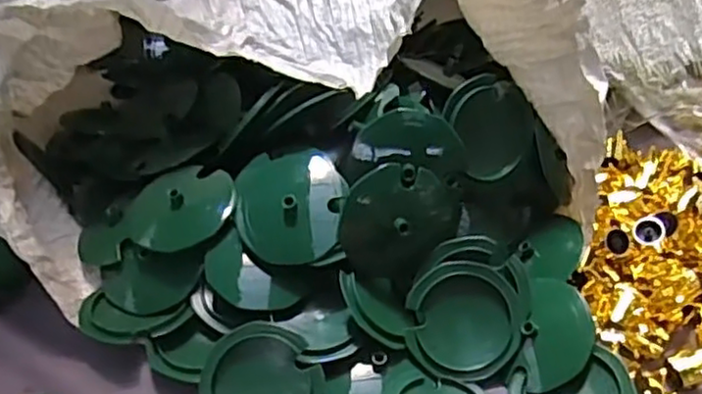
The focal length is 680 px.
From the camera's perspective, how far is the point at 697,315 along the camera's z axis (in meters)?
0.458

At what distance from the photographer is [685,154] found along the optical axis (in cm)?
57.6

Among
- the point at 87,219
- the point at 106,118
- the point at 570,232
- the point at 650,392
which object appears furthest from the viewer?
the point at 106,118

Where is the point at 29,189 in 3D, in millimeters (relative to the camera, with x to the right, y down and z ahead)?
(-239, -5, 527)

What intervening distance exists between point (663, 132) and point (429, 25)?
0.244 metres

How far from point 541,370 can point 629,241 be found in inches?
4.57

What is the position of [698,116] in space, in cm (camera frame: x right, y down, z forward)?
(30.2, -7.0, 57.1)

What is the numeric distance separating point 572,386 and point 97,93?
490 millimetres

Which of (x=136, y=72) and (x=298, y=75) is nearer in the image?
(x=298, y=75)

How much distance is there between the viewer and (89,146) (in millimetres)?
603

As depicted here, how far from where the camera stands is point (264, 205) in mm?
497

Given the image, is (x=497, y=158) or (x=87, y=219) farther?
(x=87, y=219)

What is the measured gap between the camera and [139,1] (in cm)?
47.9

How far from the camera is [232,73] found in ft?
1.935

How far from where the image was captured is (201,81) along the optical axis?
60.5cm

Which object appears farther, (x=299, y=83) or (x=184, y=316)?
(x=299, y=83)

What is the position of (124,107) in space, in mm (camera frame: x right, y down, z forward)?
(-206, -81, 641)

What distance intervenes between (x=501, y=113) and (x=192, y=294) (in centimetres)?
24.7

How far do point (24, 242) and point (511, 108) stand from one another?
0.341m

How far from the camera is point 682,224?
493 millimetres

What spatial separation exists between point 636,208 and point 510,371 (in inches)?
7.44

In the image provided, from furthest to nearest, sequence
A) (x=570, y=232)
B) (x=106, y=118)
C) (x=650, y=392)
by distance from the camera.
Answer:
1. (x=106, y=118)
2. (x=570, y=232)
3. (x=650, y=392)

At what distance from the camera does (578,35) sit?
0.439 m
